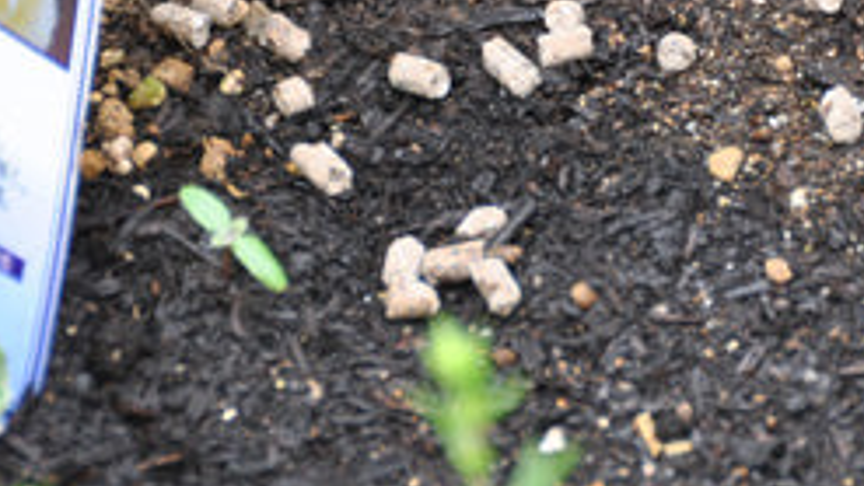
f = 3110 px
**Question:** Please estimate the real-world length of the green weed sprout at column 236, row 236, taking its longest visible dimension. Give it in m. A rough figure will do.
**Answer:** 0.03 meters

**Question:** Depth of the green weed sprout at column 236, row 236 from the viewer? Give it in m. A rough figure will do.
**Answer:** 0.57 meters

